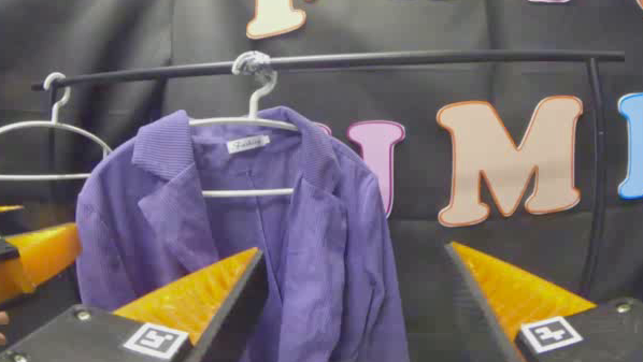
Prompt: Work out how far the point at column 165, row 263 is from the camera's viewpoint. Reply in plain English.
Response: Along the camera's viewing axis, the point at column 165, row 263 is 351 mm out.

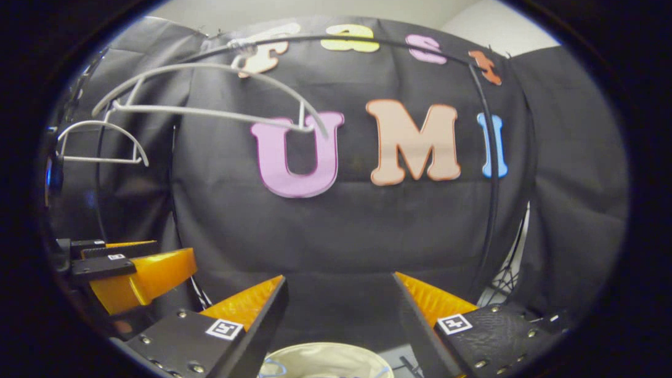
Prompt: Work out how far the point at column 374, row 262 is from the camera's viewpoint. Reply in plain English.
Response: Along the camera's viewing axis, the point at column 374, row 262 is 638 mm out.

